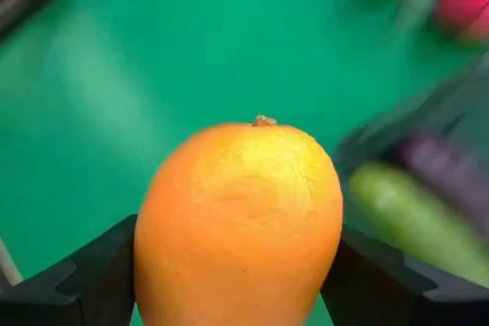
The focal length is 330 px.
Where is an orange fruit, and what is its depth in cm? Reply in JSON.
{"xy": [240, 239], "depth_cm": 7.5}
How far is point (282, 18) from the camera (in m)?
0.331
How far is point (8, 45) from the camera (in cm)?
40.2
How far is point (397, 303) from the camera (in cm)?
6.6
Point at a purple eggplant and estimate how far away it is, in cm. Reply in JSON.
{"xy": [453, 169], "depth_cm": 23.5}
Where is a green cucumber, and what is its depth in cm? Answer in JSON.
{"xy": [404, 224], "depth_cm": 23.3}
